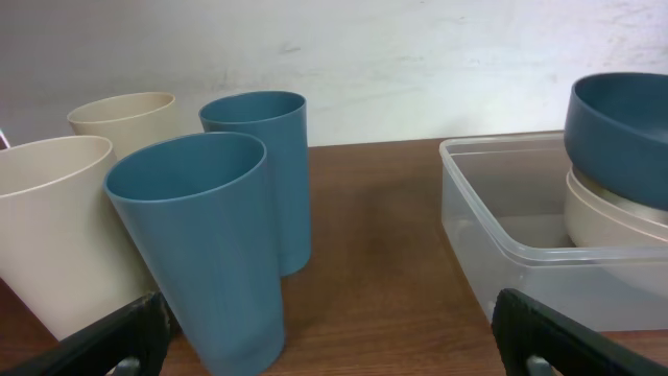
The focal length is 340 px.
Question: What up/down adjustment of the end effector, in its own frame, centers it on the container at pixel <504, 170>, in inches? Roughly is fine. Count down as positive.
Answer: 3

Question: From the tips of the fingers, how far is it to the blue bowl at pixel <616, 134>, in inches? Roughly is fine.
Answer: 10

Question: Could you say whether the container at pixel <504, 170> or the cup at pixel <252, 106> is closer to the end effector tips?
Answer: cup

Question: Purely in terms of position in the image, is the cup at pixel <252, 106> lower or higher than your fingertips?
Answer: higher

